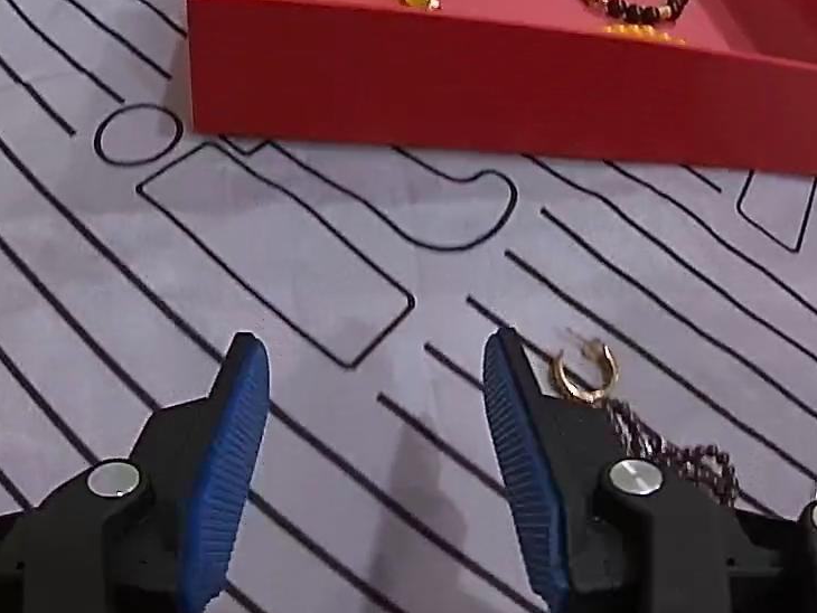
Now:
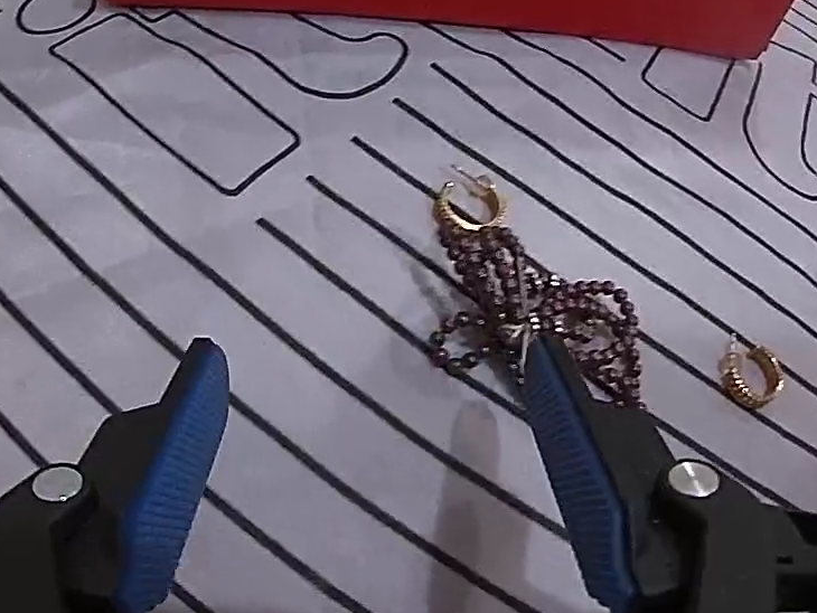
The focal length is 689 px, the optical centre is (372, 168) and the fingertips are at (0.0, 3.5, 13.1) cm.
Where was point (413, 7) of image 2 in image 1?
[517, 139]
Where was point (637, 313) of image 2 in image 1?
[737, 475]
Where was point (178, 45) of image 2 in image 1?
[279, 188]
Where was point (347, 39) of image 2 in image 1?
[453, 180]
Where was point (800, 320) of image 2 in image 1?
out of view
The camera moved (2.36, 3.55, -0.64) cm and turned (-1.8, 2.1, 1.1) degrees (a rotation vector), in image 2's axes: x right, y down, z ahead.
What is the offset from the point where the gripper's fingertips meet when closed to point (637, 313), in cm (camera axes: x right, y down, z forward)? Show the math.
Match in image 1: (737, 475)
Lens distortion: too large to triangulate
Estimated depth ≈ 16.1 cm
Right of the camera ≈ 6.6 cm
Down from the camera ≈ 3.6 cm
From the fingertips = (right, down, depth) − fingertips = (6.6, 3.6, 16.1) − (0.0, 3.5, 13.1) = (6.6, 0.1, 3.0) cm
Between the fingers? no
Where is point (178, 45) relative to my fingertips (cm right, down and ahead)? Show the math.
Match in image 1: (279, 188)
Lens distortion: small
With the camera's turn undone = (279, 188) rotated by (1.8, -2.1, -1.1) degrees = (253, 168)
Parallax in y = 168 − 45 = 123 px
Pixels from centre = 168 − 168 = 0 px
Depth = (focal length × move down − pixels from centre × move ahead) / parallax = (689 × 3.55 − 0 × (-0.64)) / 123 = (2445.95 − 0) / 123 = 2445.95 / 123 = 19.9 cm
Right of the camera ≈ -5.8 cm
Down from the camera ≈ -3.7 cm
From the fingertips = (right, down, depth) − fingertips = (-5.8, -3.7, 19.9) − (0.0, 3.5, 13.1) = (-5.8, -7.2, 6.8) cm
Between the fingers? no
